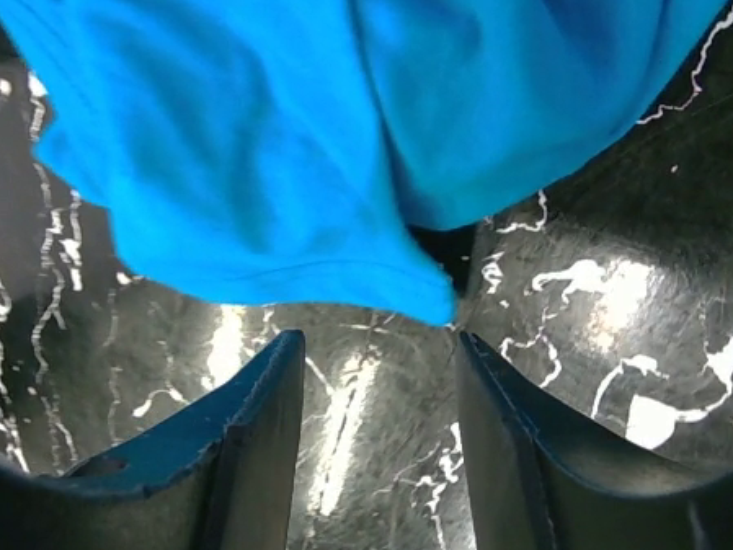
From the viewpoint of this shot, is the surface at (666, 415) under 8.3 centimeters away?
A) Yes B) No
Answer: B
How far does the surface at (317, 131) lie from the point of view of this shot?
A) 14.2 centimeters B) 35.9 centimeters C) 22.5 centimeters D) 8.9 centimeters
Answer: A
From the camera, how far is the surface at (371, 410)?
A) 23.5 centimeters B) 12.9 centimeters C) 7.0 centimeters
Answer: A
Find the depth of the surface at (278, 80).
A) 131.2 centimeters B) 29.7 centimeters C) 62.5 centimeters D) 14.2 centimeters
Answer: D
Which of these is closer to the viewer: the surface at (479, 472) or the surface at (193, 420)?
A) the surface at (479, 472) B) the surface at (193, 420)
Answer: B
